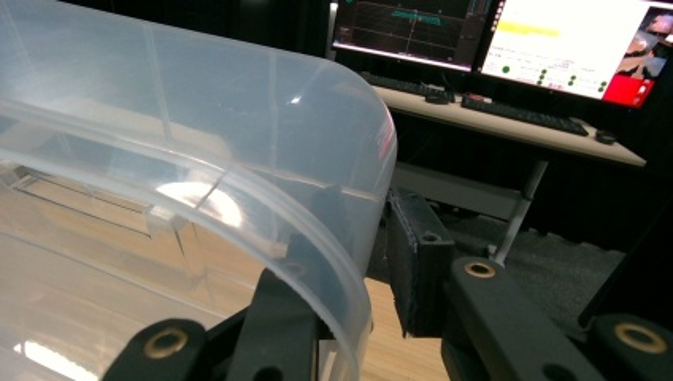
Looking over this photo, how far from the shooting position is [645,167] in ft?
3.318

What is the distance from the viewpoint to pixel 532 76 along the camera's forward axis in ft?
4.528

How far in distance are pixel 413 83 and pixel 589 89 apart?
0.684 m

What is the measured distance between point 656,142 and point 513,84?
75.0 cm

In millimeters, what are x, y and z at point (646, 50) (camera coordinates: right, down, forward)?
(1139, -515, 1258)

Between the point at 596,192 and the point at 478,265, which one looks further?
the point at 596,192

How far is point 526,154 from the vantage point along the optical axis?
1.064m

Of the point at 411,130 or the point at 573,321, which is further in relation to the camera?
the point at 411,130

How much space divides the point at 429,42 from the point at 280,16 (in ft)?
2.771

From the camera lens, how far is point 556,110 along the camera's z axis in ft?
4.895

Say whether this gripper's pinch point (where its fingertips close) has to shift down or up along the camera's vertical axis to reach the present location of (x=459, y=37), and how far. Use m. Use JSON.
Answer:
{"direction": "up", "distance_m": 0.640}

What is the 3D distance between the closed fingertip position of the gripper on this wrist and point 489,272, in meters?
0.049

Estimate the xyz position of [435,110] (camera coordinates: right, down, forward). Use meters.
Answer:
(0.339, -0.272, 1.171)

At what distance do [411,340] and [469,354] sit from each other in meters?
0.363

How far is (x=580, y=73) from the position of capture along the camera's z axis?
1336mm

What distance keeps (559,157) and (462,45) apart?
65.4 cm

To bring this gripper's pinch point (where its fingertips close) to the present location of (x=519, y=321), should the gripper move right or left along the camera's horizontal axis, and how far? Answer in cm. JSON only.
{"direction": "right", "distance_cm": 2.1}

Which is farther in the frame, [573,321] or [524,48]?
[573,321]

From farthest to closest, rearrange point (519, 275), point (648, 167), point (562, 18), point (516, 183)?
point (516, 183), point (519, 275), point (562, 18), point (648, 167)

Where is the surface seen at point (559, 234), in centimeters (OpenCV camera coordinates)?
(136.0, 26.7, 208.6)

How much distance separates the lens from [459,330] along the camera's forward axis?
0.068 meters

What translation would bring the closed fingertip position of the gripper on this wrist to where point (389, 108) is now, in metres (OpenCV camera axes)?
(0.160, -0.263, 0.971)

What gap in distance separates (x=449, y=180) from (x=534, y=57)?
0.619m

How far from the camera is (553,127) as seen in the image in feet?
3.950

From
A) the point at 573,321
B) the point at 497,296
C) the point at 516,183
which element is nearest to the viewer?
the point at 497,296

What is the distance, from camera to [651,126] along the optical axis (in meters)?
1.521

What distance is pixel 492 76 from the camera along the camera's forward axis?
1.416 m
